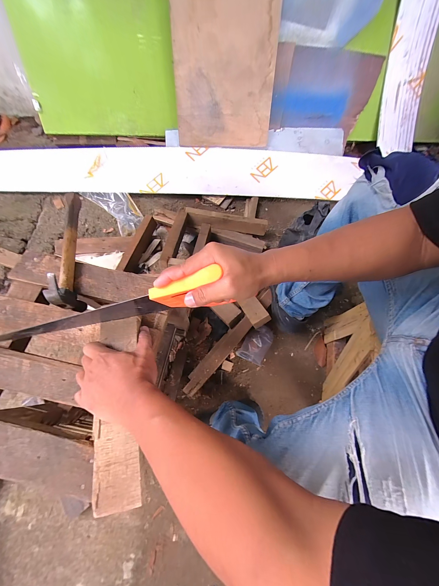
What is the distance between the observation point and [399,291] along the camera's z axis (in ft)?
1.288

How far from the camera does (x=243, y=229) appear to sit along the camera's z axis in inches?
34.12

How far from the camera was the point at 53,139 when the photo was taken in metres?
0.969

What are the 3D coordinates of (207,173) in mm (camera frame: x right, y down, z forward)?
(-54, -545, 957)

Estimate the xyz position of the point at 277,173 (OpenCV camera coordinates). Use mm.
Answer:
(279, -574, 1008)

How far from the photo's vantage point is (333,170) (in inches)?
40.96

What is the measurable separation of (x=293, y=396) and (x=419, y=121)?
155.8 centimetres

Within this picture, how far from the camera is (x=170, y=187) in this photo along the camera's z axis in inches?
36.74

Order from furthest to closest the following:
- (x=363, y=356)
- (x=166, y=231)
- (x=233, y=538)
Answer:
(x=166, y=231), (x=363, y=356), (x=233, y=538)

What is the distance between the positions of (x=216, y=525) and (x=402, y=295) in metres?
0.446

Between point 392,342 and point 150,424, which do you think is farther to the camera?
point 392,342

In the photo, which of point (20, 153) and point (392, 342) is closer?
point (392, 342)

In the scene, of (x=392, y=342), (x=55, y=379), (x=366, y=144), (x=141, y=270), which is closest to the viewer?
(x=55, y=379)

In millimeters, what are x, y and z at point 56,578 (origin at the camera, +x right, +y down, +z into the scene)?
(-406, 712, 524)

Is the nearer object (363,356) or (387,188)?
(387,188)

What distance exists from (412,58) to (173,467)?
1.829 metres

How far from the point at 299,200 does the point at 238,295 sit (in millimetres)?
970

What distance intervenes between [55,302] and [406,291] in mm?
618

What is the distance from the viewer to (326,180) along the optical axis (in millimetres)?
1030

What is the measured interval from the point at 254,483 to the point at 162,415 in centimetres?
11.1

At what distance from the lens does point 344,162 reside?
1.058 meters

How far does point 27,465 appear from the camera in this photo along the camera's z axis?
295mm

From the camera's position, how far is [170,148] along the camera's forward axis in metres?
0.963
